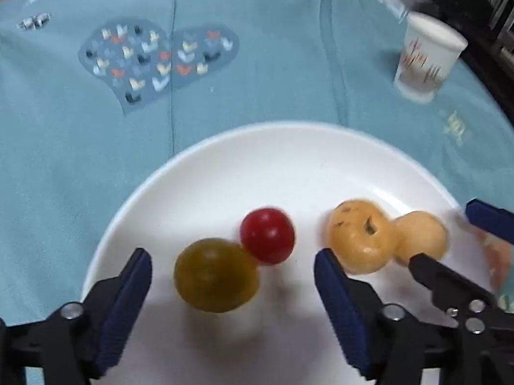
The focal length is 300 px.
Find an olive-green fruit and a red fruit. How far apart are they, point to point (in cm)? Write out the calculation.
Olive-green fruit: pixel (216, 275), depth ≈ 12.6 cm
Red fruit: pixel (267, 236), depth ≈ 15.3 cm
Gap in the image plane ≈ 2.8 cm
Depth gap = 15.3 - 12.6 = 2.7 cm
Straight-line distance = √(gap in the image plane² + depth gap²) = √(2.8² + 2.7²) = 3.9 cm
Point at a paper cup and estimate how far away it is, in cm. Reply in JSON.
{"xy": [430, 58], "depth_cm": 23.4}
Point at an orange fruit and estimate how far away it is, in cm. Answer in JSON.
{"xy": [361, 236], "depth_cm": 15.3}
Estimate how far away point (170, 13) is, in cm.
31.3
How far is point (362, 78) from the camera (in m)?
0.285
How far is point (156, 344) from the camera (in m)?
0.135
